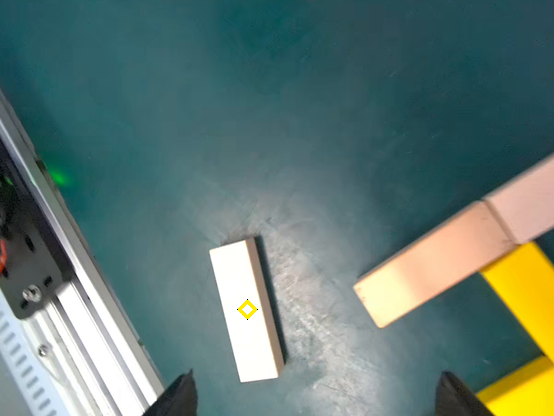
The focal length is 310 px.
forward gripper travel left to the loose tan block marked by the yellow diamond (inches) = 4.3
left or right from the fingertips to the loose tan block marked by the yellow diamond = left
